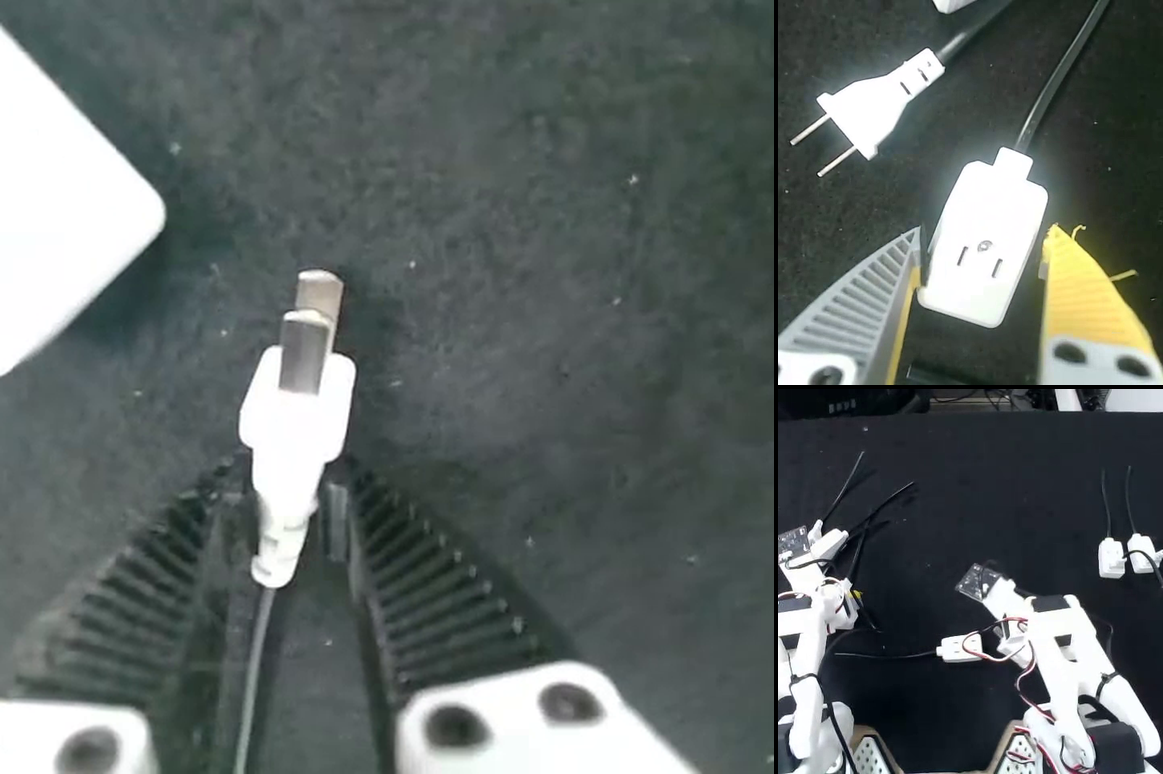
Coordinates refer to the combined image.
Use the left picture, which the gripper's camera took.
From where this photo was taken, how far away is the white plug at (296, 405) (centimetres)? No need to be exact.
about 11 cm
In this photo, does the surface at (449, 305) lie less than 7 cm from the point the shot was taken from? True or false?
false
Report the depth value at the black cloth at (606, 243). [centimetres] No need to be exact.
about 11 cm
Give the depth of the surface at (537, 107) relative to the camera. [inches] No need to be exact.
about 4 in
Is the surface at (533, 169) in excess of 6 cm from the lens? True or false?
true
